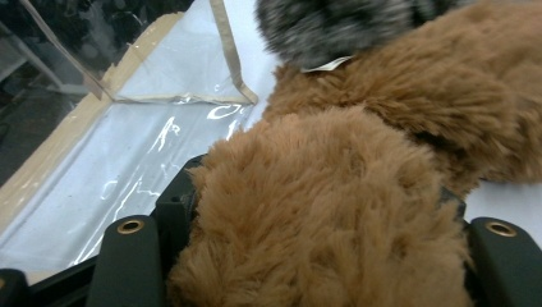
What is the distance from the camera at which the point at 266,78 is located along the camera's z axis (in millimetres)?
326

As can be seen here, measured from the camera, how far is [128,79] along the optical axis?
1.269 ft

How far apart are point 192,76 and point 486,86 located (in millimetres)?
311

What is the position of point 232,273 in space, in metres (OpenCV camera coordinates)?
(-0.009, 0.028, 0.064)

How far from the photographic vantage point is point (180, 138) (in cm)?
29.8

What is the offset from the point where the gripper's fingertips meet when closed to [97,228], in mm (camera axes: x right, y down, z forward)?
(-169, 61, 139)

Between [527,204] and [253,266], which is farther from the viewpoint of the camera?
[527,204]

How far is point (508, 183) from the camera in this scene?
0.658 ft

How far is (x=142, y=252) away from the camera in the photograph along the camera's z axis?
2.38 inches

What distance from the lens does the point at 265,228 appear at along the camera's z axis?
70 millimetres

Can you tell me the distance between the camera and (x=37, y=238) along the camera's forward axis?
260 mm

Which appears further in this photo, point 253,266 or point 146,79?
point 146,79

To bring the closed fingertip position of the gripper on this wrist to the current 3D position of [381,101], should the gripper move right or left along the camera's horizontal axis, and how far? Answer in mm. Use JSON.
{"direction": "right", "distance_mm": 55}

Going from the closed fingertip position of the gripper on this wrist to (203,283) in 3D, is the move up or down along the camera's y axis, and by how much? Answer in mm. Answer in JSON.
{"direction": "down", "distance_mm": 22}

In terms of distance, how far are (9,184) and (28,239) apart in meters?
0.095

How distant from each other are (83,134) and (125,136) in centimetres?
6.5

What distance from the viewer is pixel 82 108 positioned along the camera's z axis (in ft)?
1.146

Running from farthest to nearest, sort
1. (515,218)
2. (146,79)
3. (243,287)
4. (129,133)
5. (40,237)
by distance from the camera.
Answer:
(146,79), (129,133), (40,237), (515,218), (243,287)

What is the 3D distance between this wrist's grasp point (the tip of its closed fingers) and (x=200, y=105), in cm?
23.8

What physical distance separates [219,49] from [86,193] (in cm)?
24.4

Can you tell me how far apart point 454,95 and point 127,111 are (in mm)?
342

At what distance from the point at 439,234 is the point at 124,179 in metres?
0.286

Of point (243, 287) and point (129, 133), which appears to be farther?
point (129, 133)

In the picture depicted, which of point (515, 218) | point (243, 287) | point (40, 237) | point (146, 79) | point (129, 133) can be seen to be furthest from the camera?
point (146, 79)

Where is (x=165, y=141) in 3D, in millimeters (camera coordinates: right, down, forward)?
(-114, -13, 300)

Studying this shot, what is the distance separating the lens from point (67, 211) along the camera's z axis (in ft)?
0.892

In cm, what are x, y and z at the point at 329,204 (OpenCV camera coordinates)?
(1.5, 1.3, 7.2)
